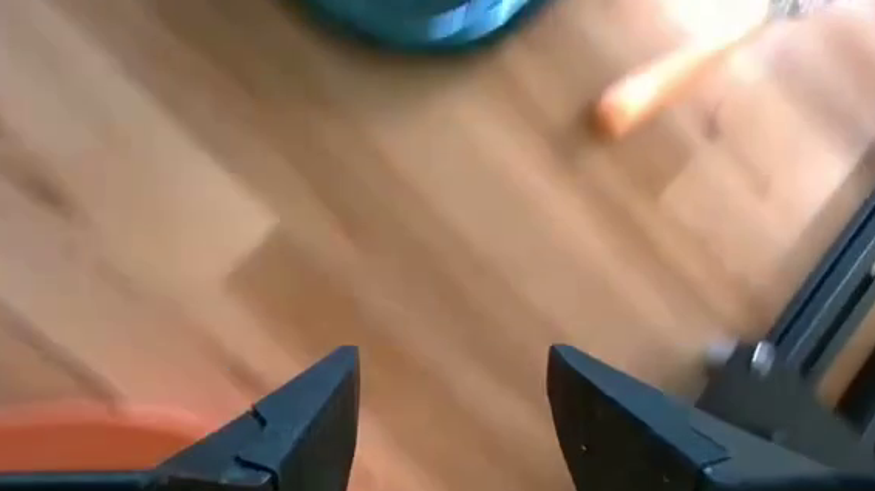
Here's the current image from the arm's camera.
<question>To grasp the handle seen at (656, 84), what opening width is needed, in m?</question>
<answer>0.018 m, roughly.</answer>
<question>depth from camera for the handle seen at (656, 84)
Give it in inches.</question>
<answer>That's 9.1 in.</answer>
